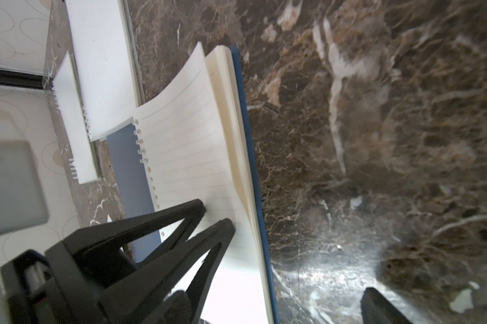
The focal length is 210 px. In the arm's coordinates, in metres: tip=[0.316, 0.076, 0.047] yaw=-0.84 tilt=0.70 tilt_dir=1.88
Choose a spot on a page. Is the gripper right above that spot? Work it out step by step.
Page: pixel (179, 131)
Where the gripper would land: (314, 263)
Error right in the picture ≈ -0.133 m
Error up in the picture ≈ 0.075 m
Picture right, in the arm's axes = (cos(yaw), sin(yaw)) = (cos(-0.84), sin(-0.84)) = (0.667, -0.745)
Picture up, in the arm's axes = (-sin(yaw), cos(yaw)) = (0.745, 0.667)
Move = error right × picture right + error up × picture up = -0.133 × (0.667, -0.745) + 0.075 × (0.745, 0.667) = (-0.033, 0.149) m
Target = tip + move = (0.316, 0.076) + (-0.033, 0.149) = (0.283, 0.225) m
Distance to move = √((-0.033)² + 0.149²) = 0.153 m
Lined up (within 0.02 m)? 0.153 ≥ 0.02, so no
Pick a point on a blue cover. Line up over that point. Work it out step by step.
Blue cover: pixel (233, 48)
Where the gripper would land: (314, 263)
Error right in the picture ≈ -0.063 m
Error up in the picture ≈ 0.123 m
Picture right, in the arm's axes = (cos(yaw), sin(yaw)) = (cos(-0.84), sin(-0.84)) = (0.667, -0.745)
Picture up, in the arm's axes = (-sin(yaw), cos(yaw)) = (0.745, 0.667)
Move = error right × picture right + error up × picture up = -0.063 × (0.667, -0.745) + 0.123 × (0.745, 0.667) = (0.050, 0.129) m
Target = tip + move = (0.316, 0.076) + (0.050, 0.129) = (0.366, 0.205) m
Distance to move = √(0.050² + 0.129²) = 0.138 m
Lined up to begin with (within 0.02 m)? 0.138 ≥ 0.02, so no
